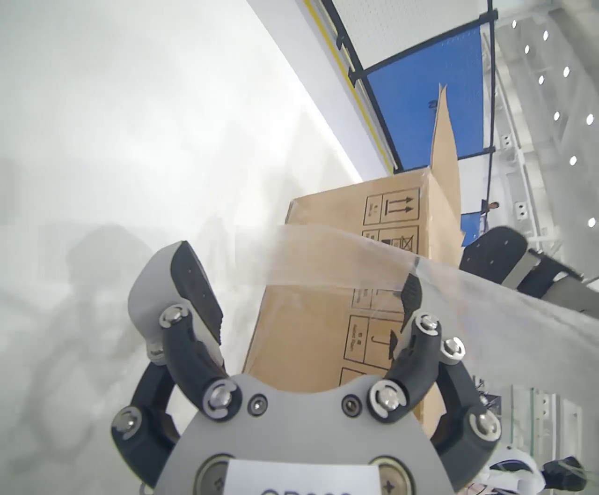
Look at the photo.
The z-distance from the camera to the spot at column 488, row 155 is 253.8 centimetres.
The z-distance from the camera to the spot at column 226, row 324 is 20.6 centimetres.
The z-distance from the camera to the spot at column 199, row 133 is 19.5 centimetres.
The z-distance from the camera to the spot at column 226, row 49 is 22.0 centimetres.
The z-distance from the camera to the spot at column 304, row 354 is 18.3 centimetres.
